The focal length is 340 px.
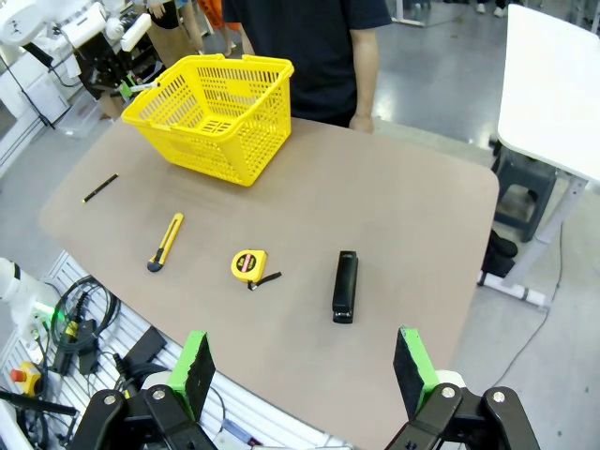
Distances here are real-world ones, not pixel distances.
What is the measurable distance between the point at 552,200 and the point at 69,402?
2292mm

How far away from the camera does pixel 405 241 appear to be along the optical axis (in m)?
0.600

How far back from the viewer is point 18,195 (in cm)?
254.7

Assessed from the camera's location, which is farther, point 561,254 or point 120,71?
point 561,254

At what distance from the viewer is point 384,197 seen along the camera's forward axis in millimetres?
658

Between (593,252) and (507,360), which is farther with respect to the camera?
(593,252)

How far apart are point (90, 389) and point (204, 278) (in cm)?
47.1

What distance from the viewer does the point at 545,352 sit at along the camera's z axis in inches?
46.71

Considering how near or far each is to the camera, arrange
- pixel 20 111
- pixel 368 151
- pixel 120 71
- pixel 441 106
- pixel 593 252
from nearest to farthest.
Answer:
1. pixel 120 71
2. pixel 368 151
3. pixel 593 252
4. pixel 441 106
5. pixel 20 111

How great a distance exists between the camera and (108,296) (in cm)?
81.6

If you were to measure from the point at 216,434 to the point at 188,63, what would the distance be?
87.8 centimetres

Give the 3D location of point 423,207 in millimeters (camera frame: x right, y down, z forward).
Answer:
(237, -52, 629)

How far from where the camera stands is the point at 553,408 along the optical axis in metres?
1.045

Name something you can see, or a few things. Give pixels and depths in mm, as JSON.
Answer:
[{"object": "stapler", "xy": [347, 285], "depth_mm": 533}]

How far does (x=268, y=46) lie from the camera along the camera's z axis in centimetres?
84.8

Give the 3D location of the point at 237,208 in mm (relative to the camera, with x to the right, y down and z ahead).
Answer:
(-133, -55, 713)

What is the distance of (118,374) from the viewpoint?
70.4cm

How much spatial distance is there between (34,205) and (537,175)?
3575 millimetres
